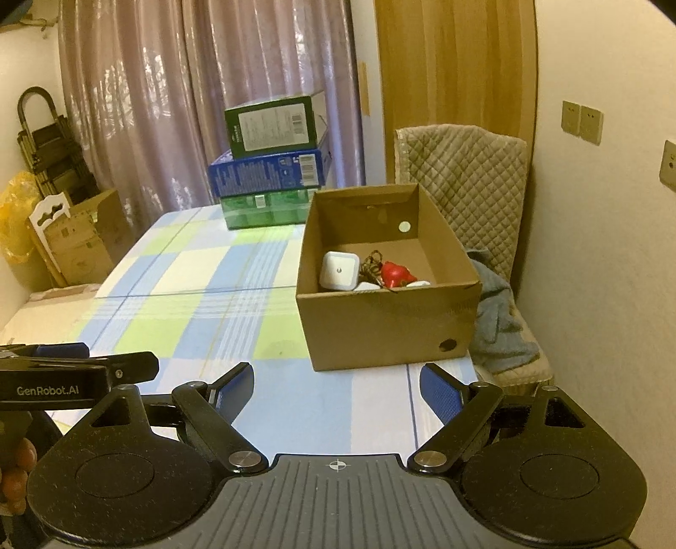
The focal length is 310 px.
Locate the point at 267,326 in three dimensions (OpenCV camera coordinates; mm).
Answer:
(-111, 54, 505)

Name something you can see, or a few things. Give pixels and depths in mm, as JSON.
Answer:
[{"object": "white square adapter", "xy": [339, 270], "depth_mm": 532}, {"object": "open cardboard box", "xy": [380, 325], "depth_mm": 365}, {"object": "brown keychain", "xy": [373, 263], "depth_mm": 569}, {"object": "quilted cover", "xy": [465, 178], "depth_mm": 827}, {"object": "red toy", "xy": [396, 273], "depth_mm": 510}, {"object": "checked table", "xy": [190, 296], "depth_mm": 593}]

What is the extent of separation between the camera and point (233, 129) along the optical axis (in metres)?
0.624

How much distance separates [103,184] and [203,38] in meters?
1.203

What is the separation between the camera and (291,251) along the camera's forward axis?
684mm

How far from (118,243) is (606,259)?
187.6 cm

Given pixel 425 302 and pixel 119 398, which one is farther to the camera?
pixel 425 302

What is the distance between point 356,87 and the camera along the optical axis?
53.60 inches

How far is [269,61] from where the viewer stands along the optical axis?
1.286 metres

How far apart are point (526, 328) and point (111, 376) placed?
3.245ft

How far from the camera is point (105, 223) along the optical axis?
1.155m

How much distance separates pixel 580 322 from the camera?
69.2 centimetres

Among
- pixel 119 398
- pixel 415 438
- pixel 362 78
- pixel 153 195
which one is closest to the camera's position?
pixel 119 398

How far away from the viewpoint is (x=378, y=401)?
14.73 inches

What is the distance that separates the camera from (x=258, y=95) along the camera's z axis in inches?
55.37

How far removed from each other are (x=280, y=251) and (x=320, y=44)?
1310 millimetres

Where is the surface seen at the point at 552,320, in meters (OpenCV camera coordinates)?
(0.691, 0.090, 0.840)

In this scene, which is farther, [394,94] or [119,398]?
[394,94]
